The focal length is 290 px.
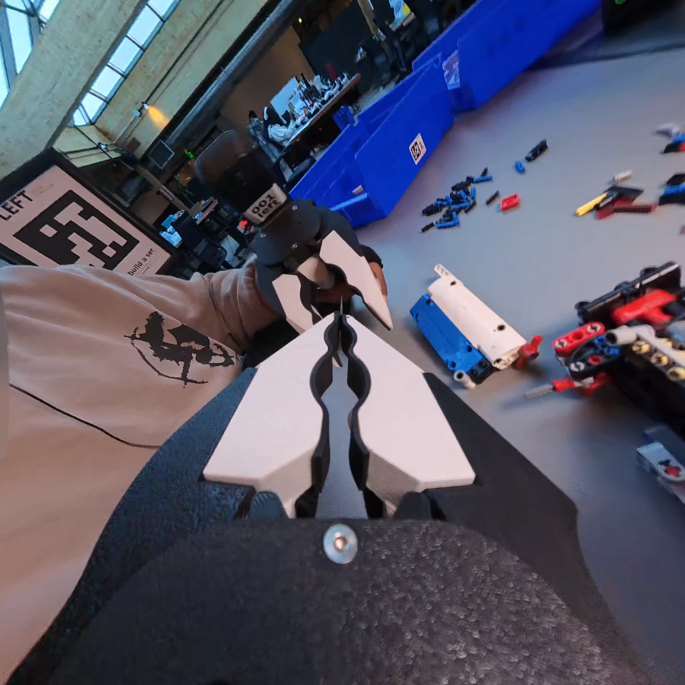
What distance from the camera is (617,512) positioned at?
124 mm

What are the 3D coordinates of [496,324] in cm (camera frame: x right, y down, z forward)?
(10.6, -1.2, 19.8)

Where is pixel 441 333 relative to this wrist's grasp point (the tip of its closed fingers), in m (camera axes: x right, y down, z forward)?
(0.079, 0.007, 0.076)

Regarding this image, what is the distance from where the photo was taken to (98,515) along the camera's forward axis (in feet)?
0.703

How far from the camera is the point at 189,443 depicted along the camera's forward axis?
0.233 ft

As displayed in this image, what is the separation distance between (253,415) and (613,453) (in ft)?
0.544

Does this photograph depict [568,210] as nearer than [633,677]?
No

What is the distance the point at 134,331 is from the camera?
13.96 inches

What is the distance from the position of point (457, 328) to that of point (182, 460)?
19.7 cm

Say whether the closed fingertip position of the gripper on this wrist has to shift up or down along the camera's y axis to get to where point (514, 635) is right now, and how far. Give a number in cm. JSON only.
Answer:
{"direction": "down", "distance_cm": 5.5}

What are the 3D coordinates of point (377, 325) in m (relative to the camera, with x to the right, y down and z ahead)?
(0.038, -0.019, 0.310)

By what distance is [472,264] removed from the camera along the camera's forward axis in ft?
0.898

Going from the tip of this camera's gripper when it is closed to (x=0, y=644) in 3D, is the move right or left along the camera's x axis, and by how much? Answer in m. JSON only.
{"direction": "left", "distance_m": 0.191}

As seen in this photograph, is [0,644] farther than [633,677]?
Yes

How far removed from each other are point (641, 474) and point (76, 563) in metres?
0.328

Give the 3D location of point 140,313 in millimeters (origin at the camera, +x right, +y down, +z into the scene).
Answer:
(-259, -37, 370)

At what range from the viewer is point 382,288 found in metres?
0.263

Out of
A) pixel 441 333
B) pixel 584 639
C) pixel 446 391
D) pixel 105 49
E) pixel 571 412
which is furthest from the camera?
pixel 105 49

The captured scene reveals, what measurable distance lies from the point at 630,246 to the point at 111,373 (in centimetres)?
45.6

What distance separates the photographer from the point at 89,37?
3.471 metres

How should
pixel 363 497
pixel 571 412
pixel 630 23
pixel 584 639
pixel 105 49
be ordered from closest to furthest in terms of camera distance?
pixel 584 639
pixel 571 412
pixel 363 497
pixel 630 23
pixel 105 49

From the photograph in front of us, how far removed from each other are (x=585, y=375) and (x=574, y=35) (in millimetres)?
621

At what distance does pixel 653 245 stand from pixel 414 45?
4800 millimetres

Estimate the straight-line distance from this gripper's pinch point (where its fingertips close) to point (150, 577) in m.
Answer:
0.123

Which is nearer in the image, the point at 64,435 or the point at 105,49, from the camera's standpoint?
the point at 64,435

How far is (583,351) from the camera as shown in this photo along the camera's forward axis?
14.7cm

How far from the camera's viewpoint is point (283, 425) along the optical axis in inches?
2.99
